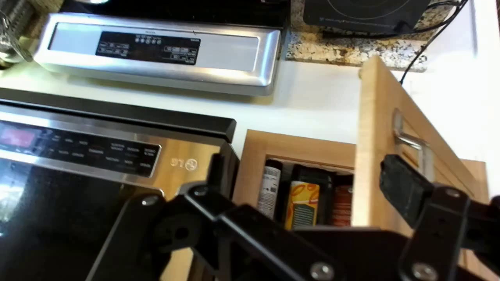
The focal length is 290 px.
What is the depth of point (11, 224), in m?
0.42
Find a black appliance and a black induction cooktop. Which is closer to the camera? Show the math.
Black appliance: pixel (92, 152), depth ~ 44.0 cm
Black induction cooktop: pixel (252, 13), depth ~ 82.7 cm
Compare the depths: 44.0 < 82.7
Closer: black appliance
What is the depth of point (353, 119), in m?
0.82
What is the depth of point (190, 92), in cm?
94.0
